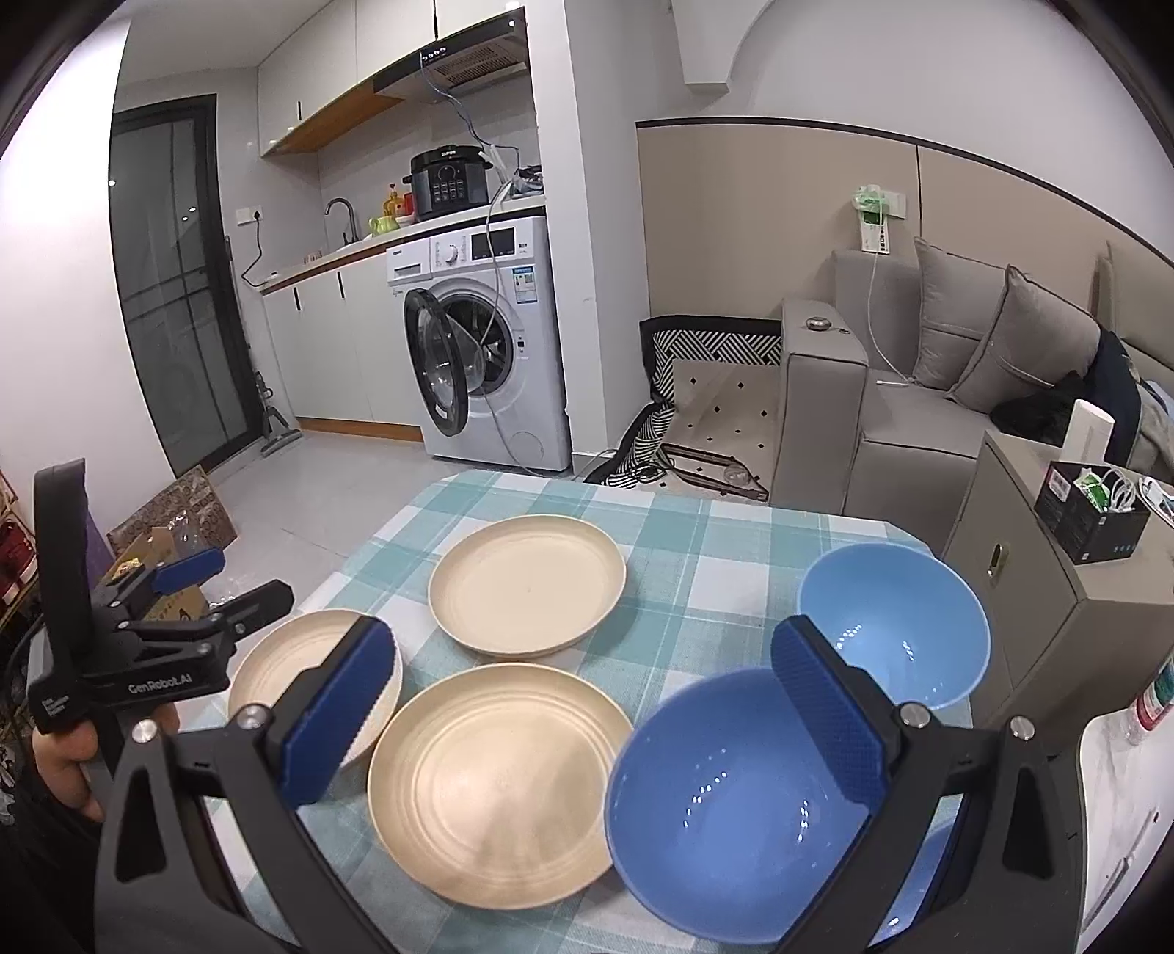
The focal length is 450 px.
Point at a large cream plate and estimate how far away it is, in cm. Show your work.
Pixel: (519, 588)
Edges: (435, 616), (621, 554)
Size in the image = √((621 - 435)² + (616 - 554)²) = 196 px
True size ≈ 19.7 cm
Distance = focal length × true size / size in the image = 450 × 19.7 / 196 = 45.2 cm
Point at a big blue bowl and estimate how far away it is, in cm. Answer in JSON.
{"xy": [899, 614], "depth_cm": 30.5}
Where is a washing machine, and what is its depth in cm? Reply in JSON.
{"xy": [486, 365], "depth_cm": 139.5}
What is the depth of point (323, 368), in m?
1.901
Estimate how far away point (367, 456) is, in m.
1.848
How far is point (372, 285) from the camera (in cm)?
151.2
